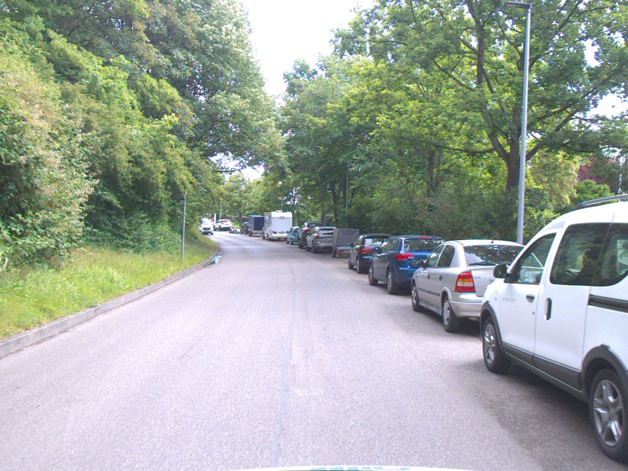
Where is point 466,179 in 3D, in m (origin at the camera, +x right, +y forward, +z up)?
(5.17, 21.37, 1.80)

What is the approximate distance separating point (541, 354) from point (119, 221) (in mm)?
17054

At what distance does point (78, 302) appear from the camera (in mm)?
11590

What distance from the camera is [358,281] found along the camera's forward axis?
64.4ft

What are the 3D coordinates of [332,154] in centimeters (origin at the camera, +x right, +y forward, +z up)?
(118, 3979, 486)

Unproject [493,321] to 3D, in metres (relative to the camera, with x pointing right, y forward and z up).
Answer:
(2.09, 7.34, -0.95)

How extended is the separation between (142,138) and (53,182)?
21.4 ft

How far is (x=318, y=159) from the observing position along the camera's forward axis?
147ft

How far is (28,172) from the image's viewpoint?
12506 millimetres

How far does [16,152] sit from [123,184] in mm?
7540

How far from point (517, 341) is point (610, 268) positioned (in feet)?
6.21

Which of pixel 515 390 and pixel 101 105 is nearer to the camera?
pixel 515 390

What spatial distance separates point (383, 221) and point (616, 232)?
26.9 metres

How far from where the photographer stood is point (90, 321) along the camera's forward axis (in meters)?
11.0

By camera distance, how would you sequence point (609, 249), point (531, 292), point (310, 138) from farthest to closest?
point (310, 138)
point (531, 292)
point (609, 249)

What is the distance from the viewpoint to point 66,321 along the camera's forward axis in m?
9.87

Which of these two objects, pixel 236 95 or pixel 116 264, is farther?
pixel 236 95

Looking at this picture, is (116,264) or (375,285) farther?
(375,285)

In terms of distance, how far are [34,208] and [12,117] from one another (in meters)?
1.80

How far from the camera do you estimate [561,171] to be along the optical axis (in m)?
41.7

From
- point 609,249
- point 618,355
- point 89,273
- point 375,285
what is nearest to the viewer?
point 618,355

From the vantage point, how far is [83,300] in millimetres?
11668

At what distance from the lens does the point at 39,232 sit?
13204 millimetres
